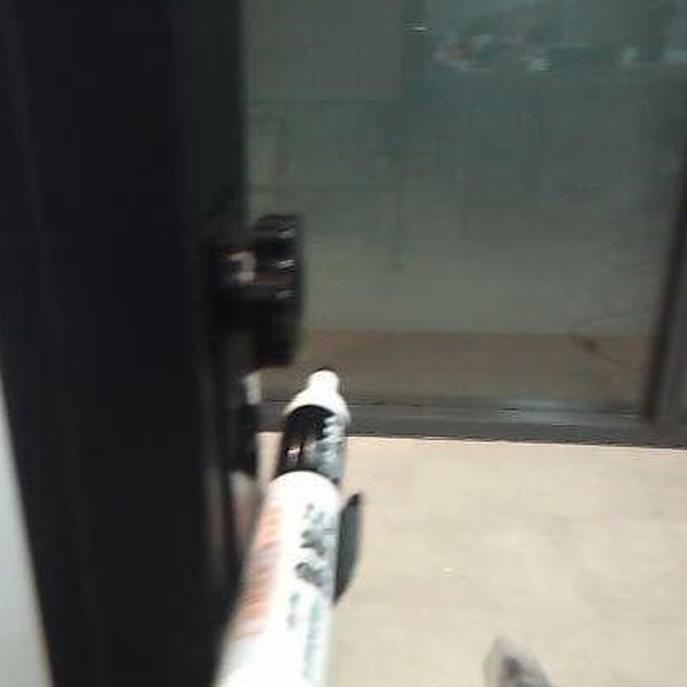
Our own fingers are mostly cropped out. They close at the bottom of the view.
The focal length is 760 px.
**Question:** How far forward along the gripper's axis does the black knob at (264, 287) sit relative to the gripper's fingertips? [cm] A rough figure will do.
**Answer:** 3

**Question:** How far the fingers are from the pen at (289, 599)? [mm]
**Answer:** 21

